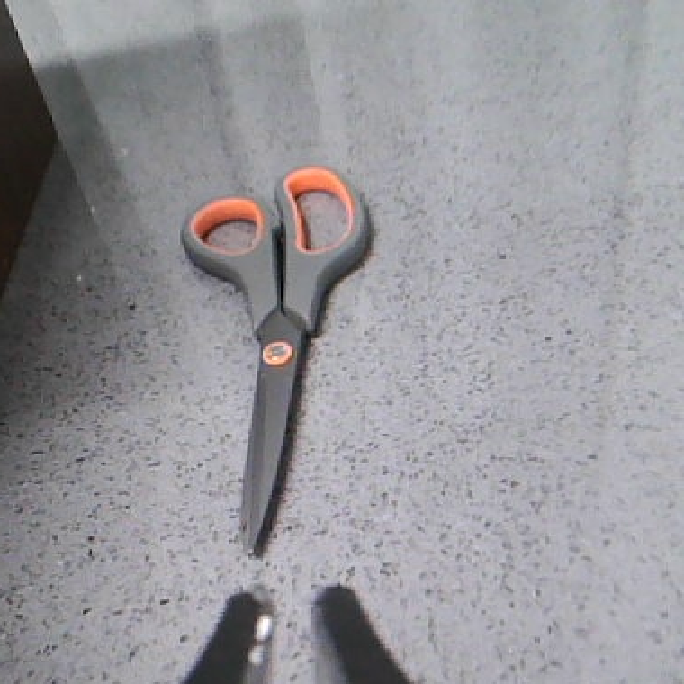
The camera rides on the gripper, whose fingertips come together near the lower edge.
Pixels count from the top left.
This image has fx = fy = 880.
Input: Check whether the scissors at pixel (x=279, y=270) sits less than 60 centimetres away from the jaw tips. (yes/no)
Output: yes
